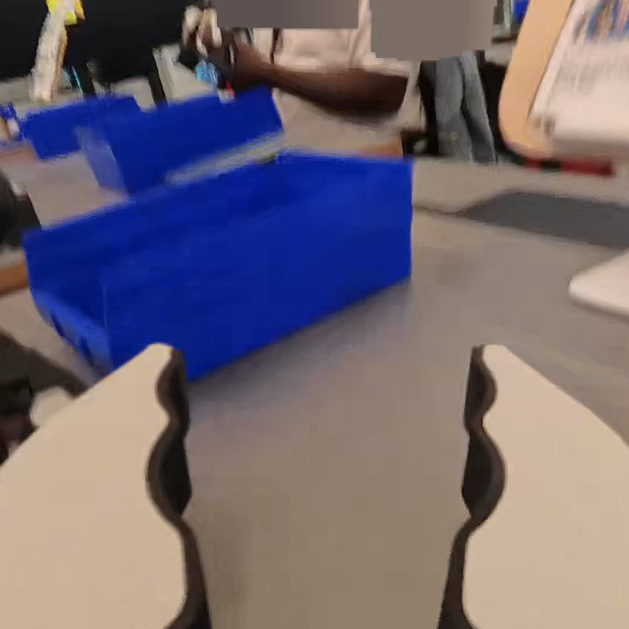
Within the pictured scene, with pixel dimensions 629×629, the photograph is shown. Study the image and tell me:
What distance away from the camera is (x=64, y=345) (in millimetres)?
622

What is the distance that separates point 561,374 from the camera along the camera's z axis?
410 millimetres

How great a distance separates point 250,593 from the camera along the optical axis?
29.0cm

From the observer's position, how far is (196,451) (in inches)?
16.17

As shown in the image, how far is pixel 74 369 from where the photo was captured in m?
0.564

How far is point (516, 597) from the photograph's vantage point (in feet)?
0.229
